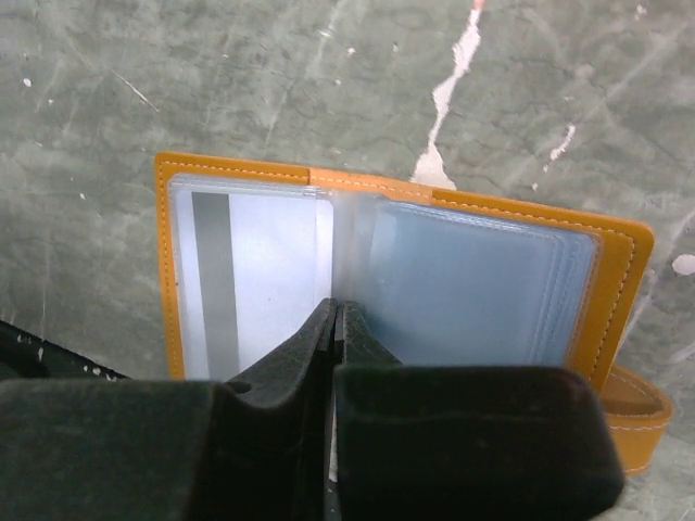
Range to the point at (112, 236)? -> ~6.8 inches
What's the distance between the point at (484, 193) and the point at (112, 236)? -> ~5.7 inches
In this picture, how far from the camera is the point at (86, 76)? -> ~6.0 inches
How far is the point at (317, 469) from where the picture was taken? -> ~3.0 inches
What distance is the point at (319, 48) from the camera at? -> ~5.1 inches
